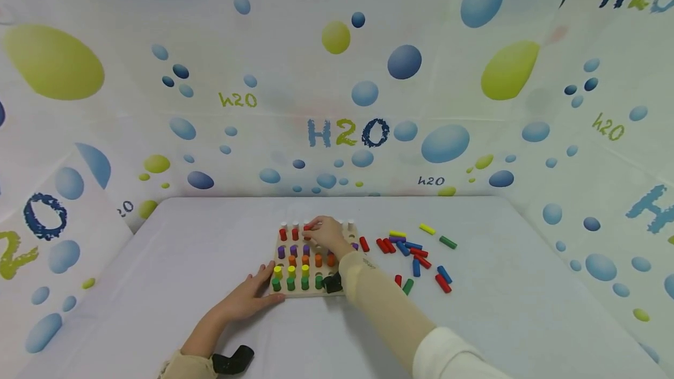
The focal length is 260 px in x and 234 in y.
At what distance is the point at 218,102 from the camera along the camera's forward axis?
1.846ft

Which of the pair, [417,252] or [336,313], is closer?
[336,313]

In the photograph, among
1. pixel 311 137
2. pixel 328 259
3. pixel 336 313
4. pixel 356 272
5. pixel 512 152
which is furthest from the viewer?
pixel 512 152

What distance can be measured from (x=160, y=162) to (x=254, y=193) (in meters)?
0.242

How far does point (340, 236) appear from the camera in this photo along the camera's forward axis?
0.515m

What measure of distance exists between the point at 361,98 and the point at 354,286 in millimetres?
425

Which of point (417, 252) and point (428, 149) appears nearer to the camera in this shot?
point (417, 252)

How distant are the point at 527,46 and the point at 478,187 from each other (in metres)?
0.423

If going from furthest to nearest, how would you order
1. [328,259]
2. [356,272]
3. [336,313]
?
[328,259] > [336,313] > [356,272]

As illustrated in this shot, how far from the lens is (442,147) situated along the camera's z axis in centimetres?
67.0

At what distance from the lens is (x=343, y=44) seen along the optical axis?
1.566 ft

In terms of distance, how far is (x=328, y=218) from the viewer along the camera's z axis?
55.5cm

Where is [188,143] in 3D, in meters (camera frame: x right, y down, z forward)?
(-0.362, -0.125, 0.638)

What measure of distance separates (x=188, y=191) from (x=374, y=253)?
1.804 feet

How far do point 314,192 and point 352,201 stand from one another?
0.117 meters

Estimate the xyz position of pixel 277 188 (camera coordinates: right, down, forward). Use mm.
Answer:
(-175, -2, 757)

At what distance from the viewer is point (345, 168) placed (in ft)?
2.349

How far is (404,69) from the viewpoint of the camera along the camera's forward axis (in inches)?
20.56

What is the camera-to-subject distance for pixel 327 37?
47.0 cm

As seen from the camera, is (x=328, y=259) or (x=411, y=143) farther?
(x=411, y=143)

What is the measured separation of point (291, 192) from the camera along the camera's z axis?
2.513 feet

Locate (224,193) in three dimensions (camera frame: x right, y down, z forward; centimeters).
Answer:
(-32.4, 1.2, 75.5)

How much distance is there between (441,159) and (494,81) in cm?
23.6
